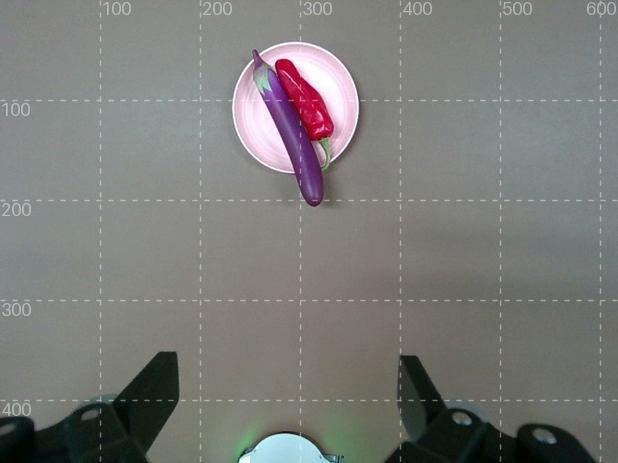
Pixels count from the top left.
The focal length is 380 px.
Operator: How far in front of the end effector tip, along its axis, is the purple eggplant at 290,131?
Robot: 409 millimeters
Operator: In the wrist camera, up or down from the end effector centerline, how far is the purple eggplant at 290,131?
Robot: 182 millimeters up
